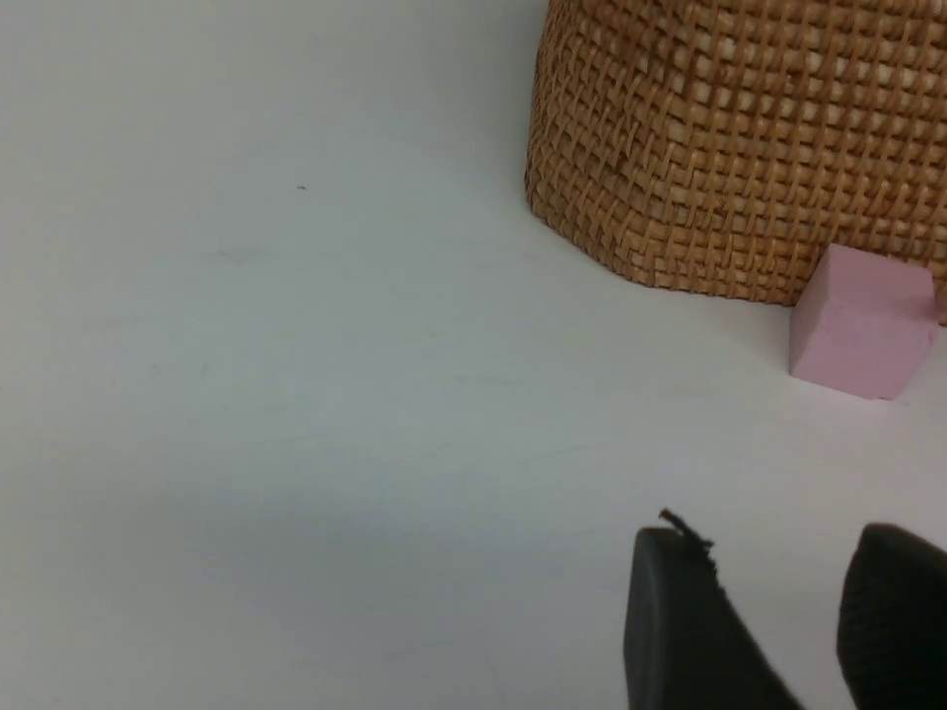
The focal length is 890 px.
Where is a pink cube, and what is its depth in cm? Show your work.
Pixel: (864, 321)
Endpoints: (796, 304), (932, 344)
Size in pixels = sqrt((932 - 796)^2 + (344 - 304)^2) = 142 px
Real size: about 4.5 cm
Distance from the camera = focal length * real size / size in pixels = 890 * 4.5 / 142 = 28.2 cm
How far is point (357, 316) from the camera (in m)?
0.302
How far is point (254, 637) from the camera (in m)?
0.216
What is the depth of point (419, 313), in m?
0.306
